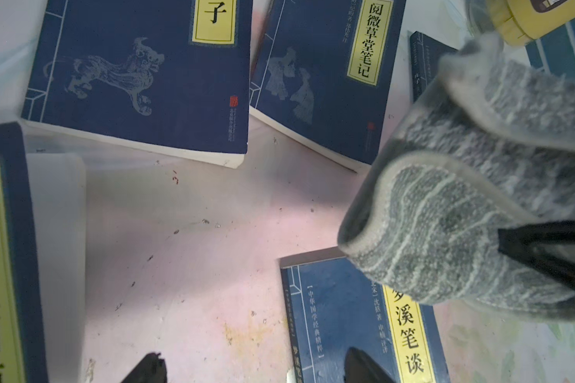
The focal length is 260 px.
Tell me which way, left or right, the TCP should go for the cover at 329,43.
Confirmed: right.
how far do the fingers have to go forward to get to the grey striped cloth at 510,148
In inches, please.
That'd be 1.0 in.
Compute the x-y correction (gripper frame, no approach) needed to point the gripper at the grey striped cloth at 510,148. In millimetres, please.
It's 86 mm right and 65 mm up.
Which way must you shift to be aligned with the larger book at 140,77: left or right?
Going by the photo, left.
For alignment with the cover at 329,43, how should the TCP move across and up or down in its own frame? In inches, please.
Move 2.8 in right and 4.2 in up.
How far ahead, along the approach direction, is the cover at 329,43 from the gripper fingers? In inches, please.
About 8.7 in, forward only.
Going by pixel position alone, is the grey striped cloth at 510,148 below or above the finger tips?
The grey striped cloth at 510,148 appears above the finger tips in the image.
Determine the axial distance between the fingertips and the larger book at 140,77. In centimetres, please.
About 12.4 cm along the axis.
